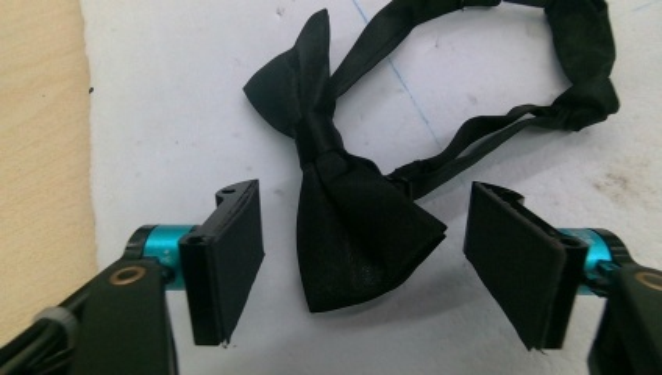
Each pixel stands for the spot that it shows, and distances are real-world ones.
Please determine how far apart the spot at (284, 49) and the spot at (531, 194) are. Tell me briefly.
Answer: Around 11.4 centimetres.
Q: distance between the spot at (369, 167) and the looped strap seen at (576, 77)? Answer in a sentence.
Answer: My estimate is 7.8 centimetres.
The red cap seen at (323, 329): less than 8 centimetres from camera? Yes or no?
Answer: I'd need a view that shows the red cap, and this one doesn't.
